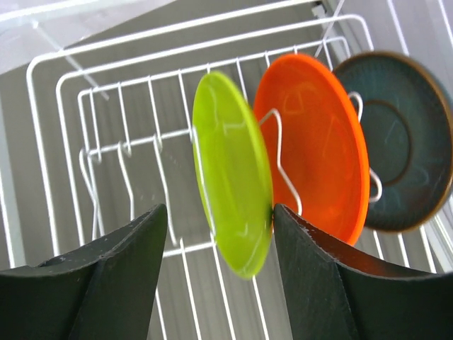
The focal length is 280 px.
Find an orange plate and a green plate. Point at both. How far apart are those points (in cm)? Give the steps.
Orange plate: at (324, 157), depth ≈ 17.4 cm
Green plate: at (235, 162), depth ≈ 19.8 cm
Gap in the image plane ≈ 5.5 cm
Depth gap = 19.8 - 17.4 = 2.4 cm
Total distance = √(gap in the image plane² + depth gap²) = √(5.5² + 2.4²) = 6.0 cm
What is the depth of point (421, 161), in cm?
17.4
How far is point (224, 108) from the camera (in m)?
0.193
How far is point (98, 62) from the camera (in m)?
0.296
